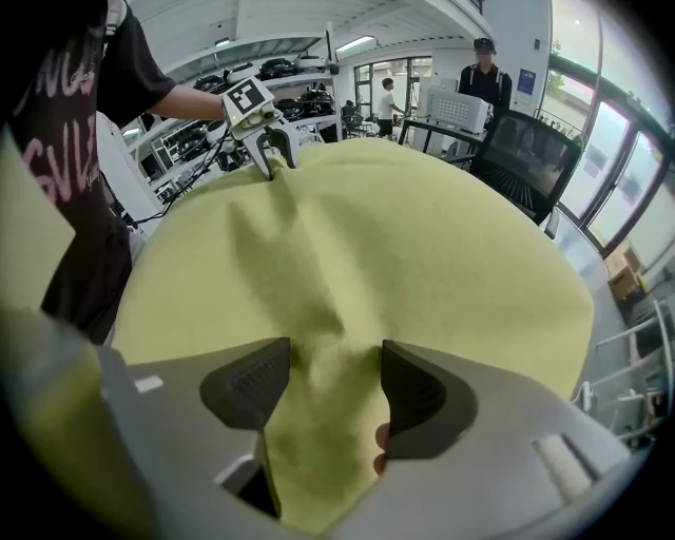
Of the point at (372, 271) and the point at (385, 213), the lower depth value goes to the point at (372, 271).
From the lens, the point at (429, 220) is about 19.6 centimeters away.
The real-world distance between the point at (372, 271) and the point at (375, 158) is approximately 29.5 centimeters.
From the viewpoint of this photo, the point at (425, 213) is 20.5 centimeters away.
Along the camera's viewing axis, the point at (437, 286) is 14.5 centimeters out.
The range from the camera to the point at (345, 155) is 35.1 centimeters.
